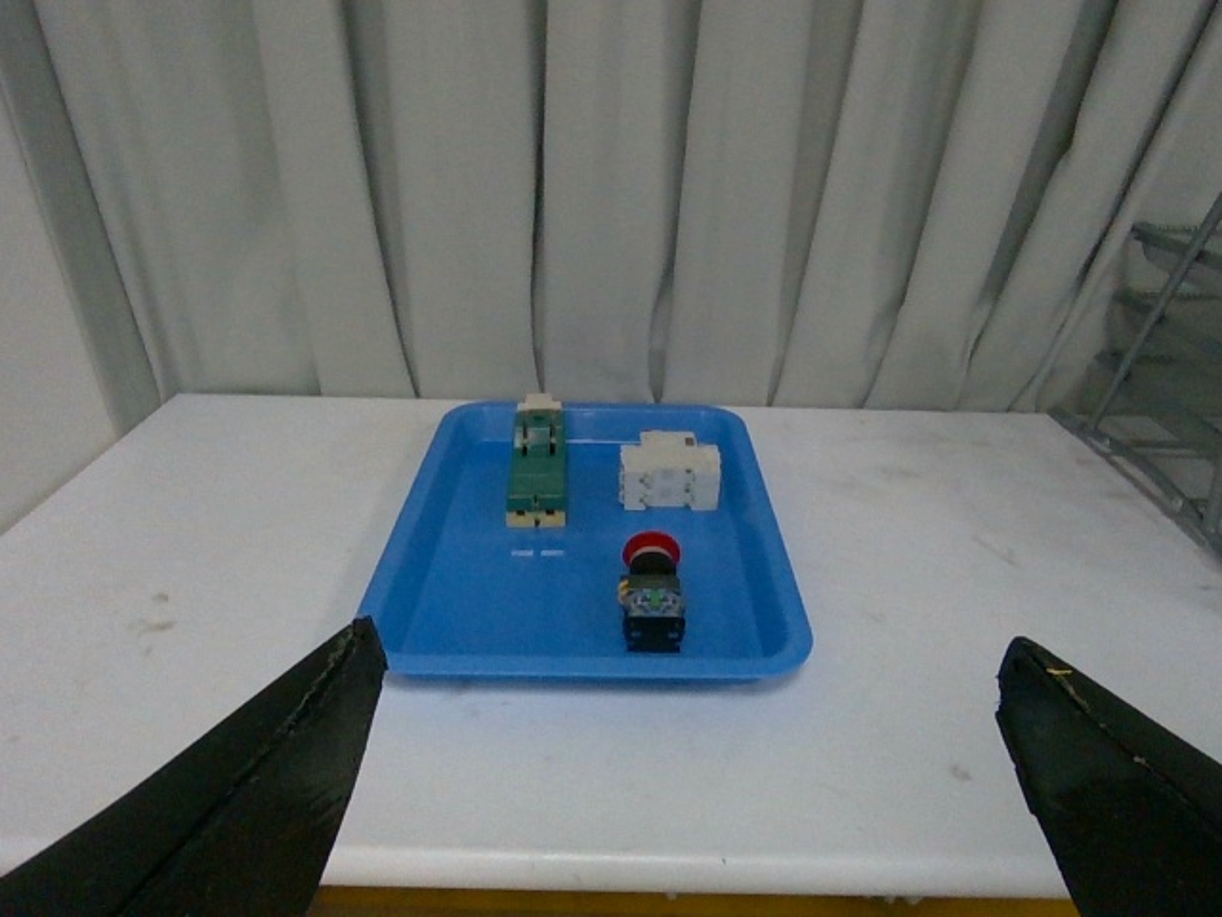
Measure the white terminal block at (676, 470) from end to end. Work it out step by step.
Actual size ≈ 7.6 cm
Opposite edges: (621, 470), (720, 470)
Size in pixels = 720 - 621 = 99 px
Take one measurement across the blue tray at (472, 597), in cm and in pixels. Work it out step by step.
Actual size ≈ 25.9 cm
Opposite edges: (391, 539), (782, 544)
Size in pixels = √((782 - 391)² + (544 - 539)²) = 391 px
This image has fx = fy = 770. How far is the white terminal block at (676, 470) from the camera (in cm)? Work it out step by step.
Depth = focal length × actual size / size in pixels = 770 × 7.6 / 99 = 59.1 cm
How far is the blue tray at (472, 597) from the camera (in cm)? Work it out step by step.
Depth = focal length × actual size / size in pixels = 770 × 25.9 / 391 = 51.0 cm
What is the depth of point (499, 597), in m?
0.508
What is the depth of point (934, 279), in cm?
66.4
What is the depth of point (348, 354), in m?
0.717
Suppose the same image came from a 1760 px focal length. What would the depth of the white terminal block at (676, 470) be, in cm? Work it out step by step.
Depth = focal length × actual size / size in pixels = 1760 × 7.6 / 99 = 135.1 cm
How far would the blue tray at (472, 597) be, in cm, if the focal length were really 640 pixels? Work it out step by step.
Depth = focal length × actual size / size in pixels = 640 × 25.9 / 391 = 42.4 cm
